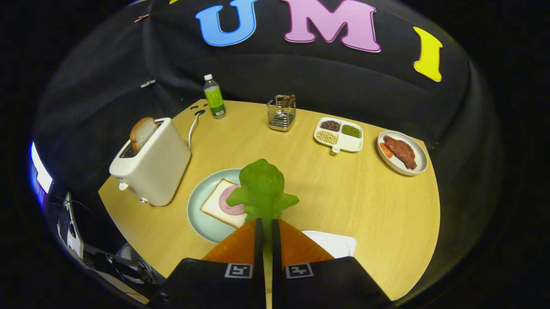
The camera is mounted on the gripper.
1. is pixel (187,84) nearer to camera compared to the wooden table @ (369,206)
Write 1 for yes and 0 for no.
0
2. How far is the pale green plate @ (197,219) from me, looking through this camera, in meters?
0.291 meters.
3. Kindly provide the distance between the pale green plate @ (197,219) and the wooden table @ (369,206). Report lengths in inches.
15.1 inches.
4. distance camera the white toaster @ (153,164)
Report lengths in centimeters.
29.3 centimeters.
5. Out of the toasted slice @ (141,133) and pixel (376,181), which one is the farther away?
Pixel (376,181).
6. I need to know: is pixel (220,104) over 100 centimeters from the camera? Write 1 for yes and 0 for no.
0
